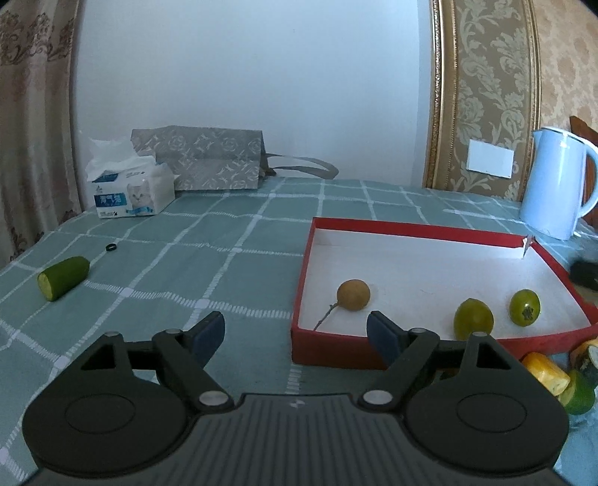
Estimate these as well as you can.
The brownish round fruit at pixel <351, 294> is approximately 3 cm in width.
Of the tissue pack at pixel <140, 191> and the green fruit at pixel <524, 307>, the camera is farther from the tissue pack.
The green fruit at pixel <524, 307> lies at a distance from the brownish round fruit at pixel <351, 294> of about 17 cm.
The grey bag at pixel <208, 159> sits 51 cm from the camera.
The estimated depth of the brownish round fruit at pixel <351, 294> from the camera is 22 cm.
